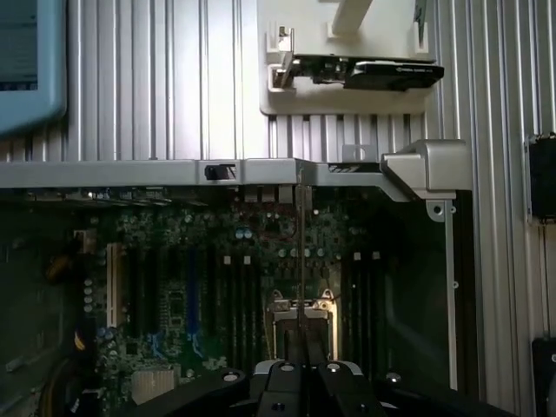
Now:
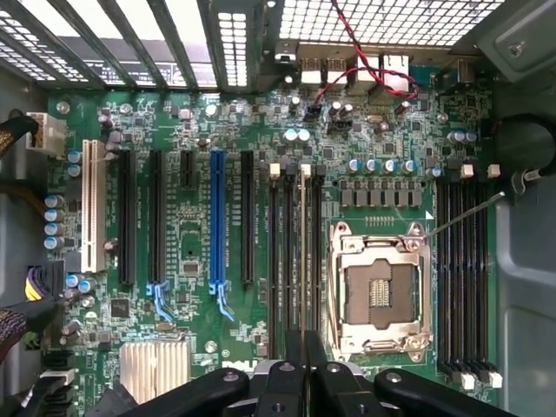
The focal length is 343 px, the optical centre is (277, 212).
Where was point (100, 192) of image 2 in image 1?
[118, 276]
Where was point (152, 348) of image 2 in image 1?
[152, 374]
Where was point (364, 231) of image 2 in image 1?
[291, 296]
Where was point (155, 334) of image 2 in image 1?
[154, 365]
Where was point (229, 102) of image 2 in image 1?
[200, 213]
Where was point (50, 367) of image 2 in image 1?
[88, 387]
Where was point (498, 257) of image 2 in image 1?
[385, 311]
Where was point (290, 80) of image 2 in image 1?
[238, 200]
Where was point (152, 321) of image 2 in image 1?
[152, 356]
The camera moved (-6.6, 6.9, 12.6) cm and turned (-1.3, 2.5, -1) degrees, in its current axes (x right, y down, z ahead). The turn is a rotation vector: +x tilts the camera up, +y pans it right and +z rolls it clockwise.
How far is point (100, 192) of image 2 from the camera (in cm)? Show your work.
Same point in image 1: (118, 276)
Lens distortion: small
Corrected for the turn = (118, 276) rotated by (1.3, -2.5, 1) degrees = (99, 266)
Disparity in y = 266 − 192 = 74 px
Pixels from centre = 266 − 212 = 54 px
Depth = (focal length × move down − pixels from centre × move ahead) / disparity = (343 × 6.9 − 54 × 12.6) / 74 = (2366.7 − 680.4) / 74 = 1686.3 / 74 = 22.8 cm
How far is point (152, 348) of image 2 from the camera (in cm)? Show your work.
Same point in image 1: (152, 374)
Lens distortion: small
Corrected for the turn = (152, 374) rotated by (1.3, -2.5, 1) degrees = (133, 365)
Disparity in x = 133 − 152 = -19 px
Pixels from centre = 133 − 277 = -144 px
Depth = (focal length × move right − pixels from centre × move ahead) / disparity = (343 × (-6.6) − (-144) × 12.6) / (-19) = (-2263.8 − (-1814.4)) / (-19) = -449.4 / (-19) = 23.7 cm
